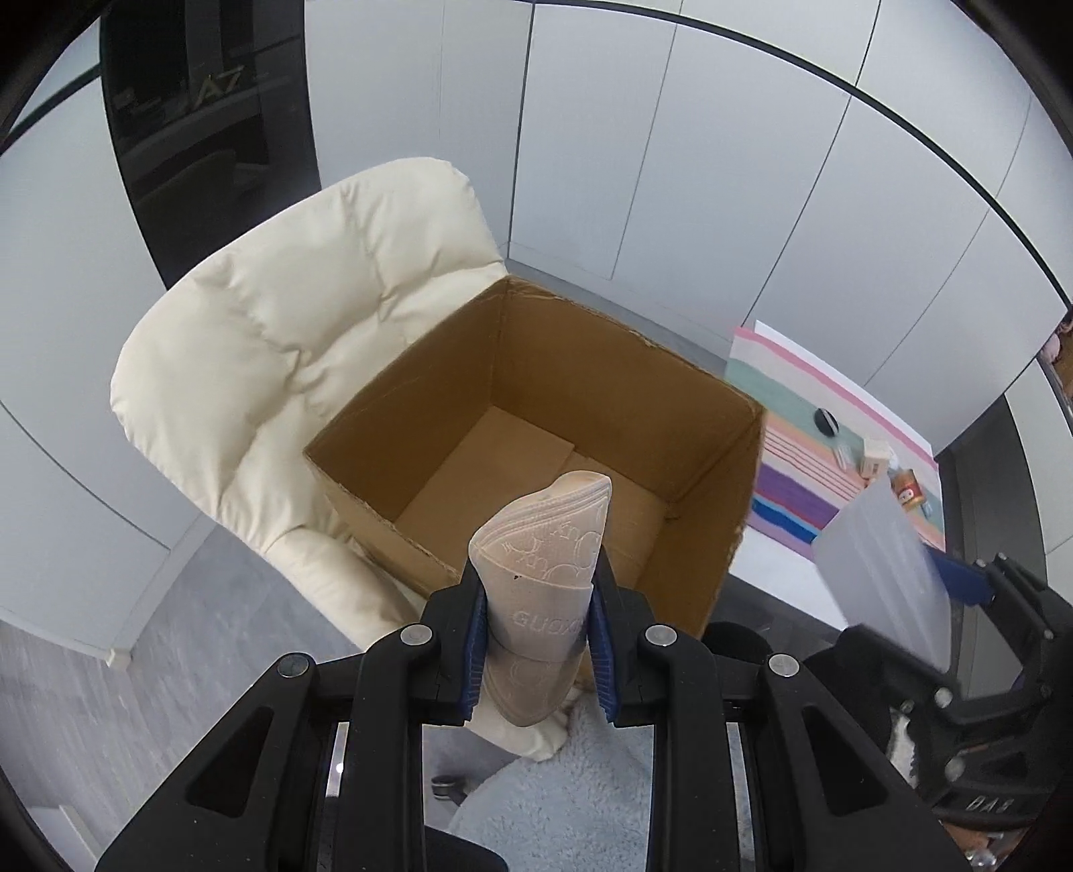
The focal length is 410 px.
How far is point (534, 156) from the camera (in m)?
1.093
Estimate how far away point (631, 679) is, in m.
0.070
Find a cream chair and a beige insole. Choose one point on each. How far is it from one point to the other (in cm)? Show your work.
Cream chair: at (281, 335), depth: about 35.7 cm
Beige insole: at (545, 571), depth: about 8.7 cm
Gap in the image plane: about 30.2 cm
Depth gap = 35.7 - 8.7 = 27.0 cm
Total distance = sqrt(gap in the image plane^2 + depth gap^2) = sqrt(30.2^2 + 27.0^2) = 40.5 cm
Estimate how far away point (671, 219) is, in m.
1.037
